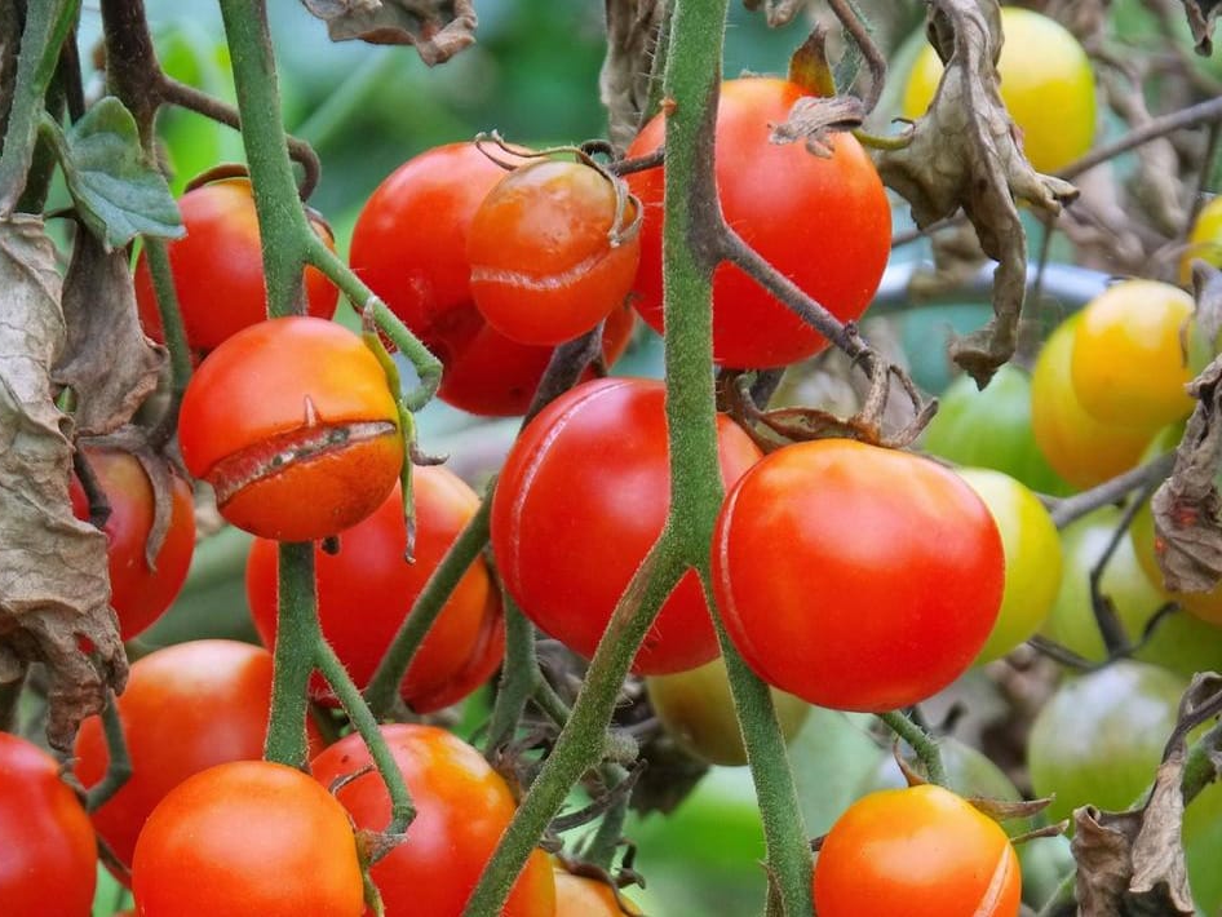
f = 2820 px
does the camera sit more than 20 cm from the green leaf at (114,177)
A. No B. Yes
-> B.
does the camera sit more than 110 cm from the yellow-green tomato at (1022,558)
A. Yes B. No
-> B.
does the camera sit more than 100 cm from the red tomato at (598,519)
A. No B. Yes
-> A.
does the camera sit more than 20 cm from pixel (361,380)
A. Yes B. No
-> A.
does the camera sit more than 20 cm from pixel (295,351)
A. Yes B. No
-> A.
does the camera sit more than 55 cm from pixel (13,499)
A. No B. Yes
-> A.
